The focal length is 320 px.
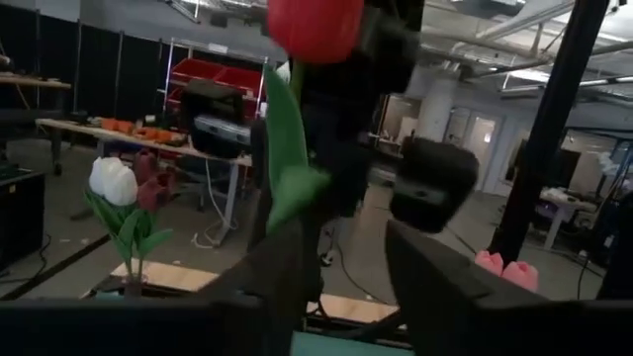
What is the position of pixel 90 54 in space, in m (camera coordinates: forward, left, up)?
(4.230, 3.046, 1.684)

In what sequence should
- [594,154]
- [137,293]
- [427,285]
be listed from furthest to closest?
[594,154], [137,293], [427,285]

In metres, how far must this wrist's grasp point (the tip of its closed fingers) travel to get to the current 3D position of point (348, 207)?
0.08

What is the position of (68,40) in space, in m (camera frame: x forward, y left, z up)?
(4.186, 3.301, 1.862)

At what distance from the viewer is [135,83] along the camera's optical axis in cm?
426.7

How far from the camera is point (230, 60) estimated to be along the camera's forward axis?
166.15 inches

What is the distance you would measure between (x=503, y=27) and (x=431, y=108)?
1.47 m

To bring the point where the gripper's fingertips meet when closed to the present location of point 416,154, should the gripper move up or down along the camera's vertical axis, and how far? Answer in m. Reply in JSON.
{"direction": "up", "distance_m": 0.034}

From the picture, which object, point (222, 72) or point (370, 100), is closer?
point (370, 100)

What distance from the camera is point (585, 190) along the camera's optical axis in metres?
4.80

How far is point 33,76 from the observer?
327.6cm

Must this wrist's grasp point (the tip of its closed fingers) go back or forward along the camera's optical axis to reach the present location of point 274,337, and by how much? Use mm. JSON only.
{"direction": "back", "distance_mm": 43}

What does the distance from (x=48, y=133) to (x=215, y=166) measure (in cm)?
212.2

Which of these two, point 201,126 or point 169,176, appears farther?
point 169,176

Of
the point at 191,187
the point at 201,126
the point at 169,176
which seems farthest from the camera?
the point at 191,187

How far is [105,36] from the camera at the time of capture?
4.22 meters

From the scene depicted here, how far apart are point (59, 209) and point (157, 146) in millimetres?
1144

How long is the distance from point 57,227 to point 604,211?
610.4cm

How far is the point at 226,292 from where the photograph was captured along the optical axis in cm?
6.0

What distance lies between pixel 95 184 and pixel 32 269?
230.7cm

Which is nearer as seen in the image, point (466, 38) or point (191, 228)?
point (191, 228)

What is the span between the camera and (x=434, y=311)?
2.78 inches

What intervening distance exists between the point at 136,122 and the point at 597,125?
241.57 inches

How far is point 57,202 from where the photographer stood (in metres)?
2.95

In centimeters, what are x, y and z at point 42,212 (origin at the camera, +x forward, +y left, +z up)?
(215.2, 187.9, -21.2)

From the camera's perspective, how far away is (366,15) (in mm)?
161

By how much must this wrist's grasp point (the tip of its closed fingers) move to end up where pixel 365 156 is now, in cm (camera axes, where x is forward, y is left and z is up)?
(6.6, -1.5, 3.2)
